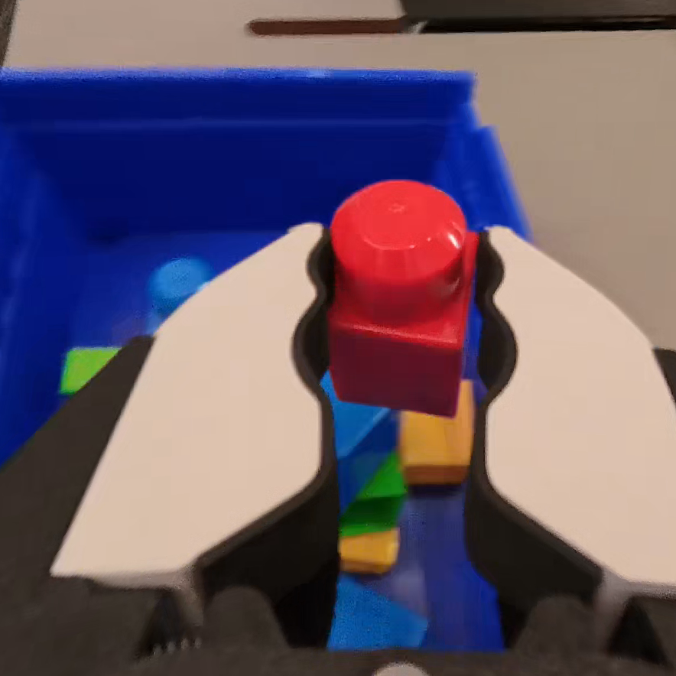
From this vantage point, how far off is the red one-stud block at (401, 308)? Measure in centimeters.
About 12.1 cm from the camera.
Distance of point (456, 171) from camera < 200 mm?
no
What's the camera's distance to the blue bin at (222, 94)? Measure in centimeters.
Around 27.2 cm.
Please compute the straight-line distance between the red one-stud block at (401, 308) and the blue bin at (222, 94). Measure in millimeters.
About 194 mm, straight-line.
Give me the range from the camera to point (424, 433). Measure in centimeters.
Estimated at 26.4 cm.
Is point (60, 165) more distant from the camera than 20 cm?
yes
